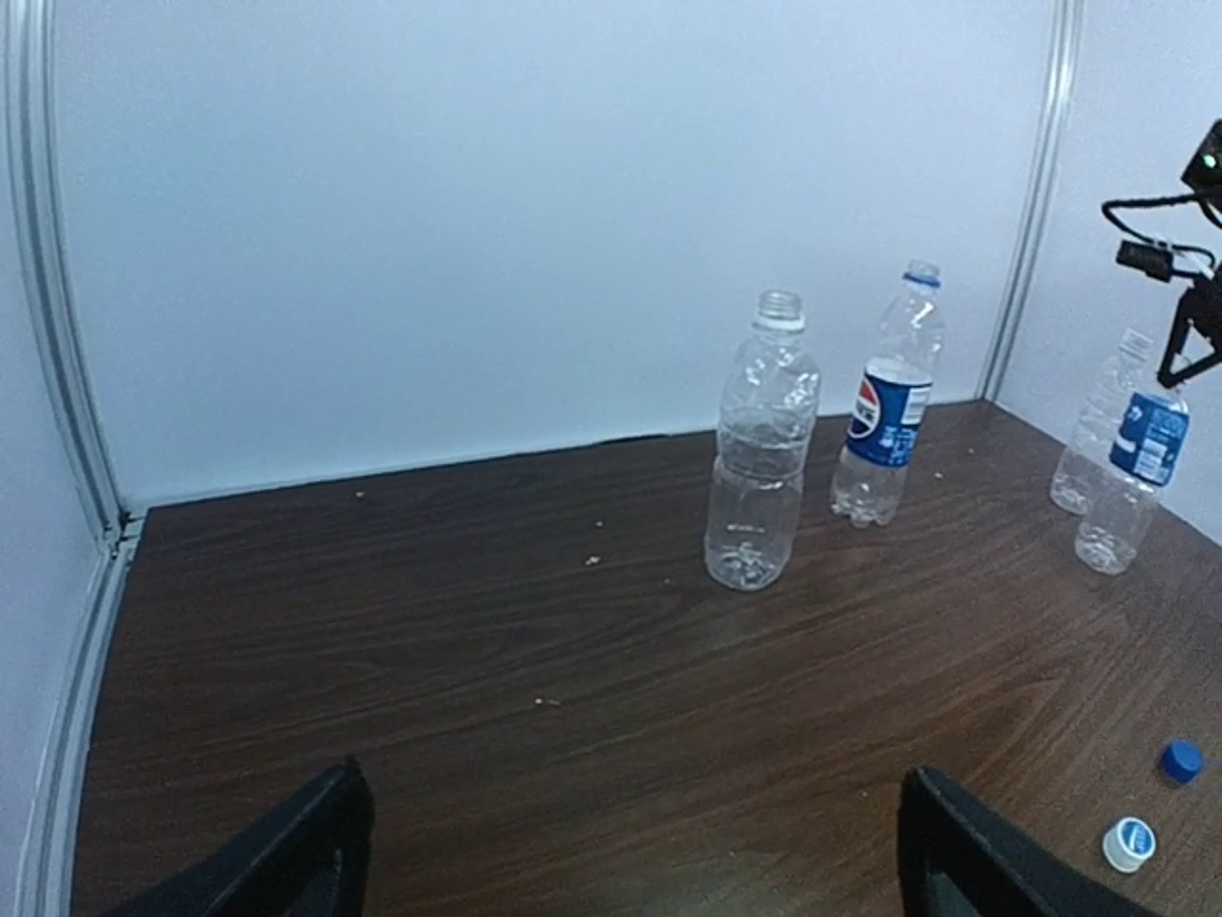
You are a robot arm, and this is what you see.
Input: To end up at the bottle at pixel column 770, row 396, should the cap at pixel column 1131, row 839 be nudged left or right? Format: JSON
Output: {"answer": "left"}
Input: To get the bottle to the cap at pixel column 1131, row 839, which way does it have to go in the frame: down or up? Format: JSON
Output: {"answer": "down"}
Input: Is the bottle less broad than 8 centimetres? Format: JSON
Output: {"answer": true}
